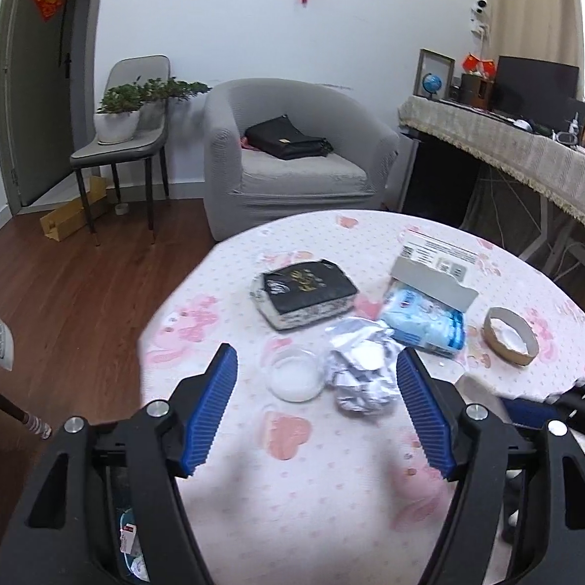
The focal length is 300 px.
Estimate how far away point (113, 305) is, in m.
0.869
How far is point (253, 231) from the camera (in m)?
0.334
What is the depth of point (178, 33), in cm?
102.3
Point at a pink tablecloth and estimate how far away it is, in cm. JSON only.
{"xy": [317, 463], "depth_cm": 14.5}
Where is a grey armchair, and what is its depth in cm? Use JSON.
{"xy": [300, 177], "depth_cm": 100.6}
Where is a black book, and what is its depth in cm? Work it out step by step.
Pixel: (304, 293)
Edges: (257, 308), (350, 280)
Size in the image = √((350 - 257)² + (308 - 280)²) = 97 px
Actual size ≈ 7.8 cm
Distance = focal length × actual size / size in the image = 300 × 7.8 / 97 = 24.1 cm
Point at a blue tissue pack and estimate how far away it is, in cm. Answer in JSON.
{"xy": [425, 323], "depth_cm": 21.8}
